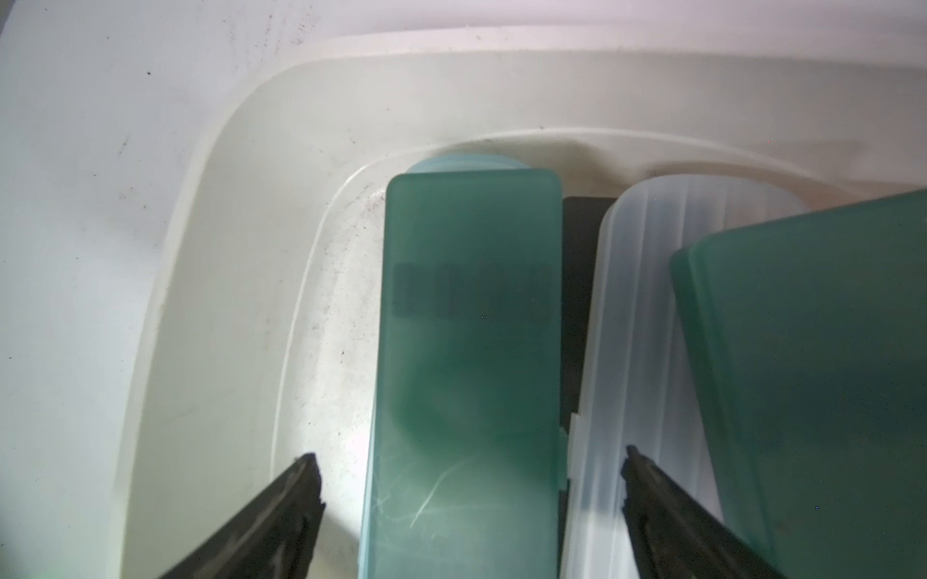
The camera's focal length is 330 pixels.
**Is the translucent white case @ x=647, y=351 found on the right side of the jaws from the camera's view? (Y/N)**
Y

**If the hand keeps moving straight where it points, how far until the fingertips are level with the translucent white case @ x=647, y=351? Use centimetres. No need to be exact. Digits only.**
4

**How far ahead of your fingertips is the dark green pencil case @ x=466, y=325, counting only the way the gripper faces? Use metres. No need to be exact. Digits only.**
0.04

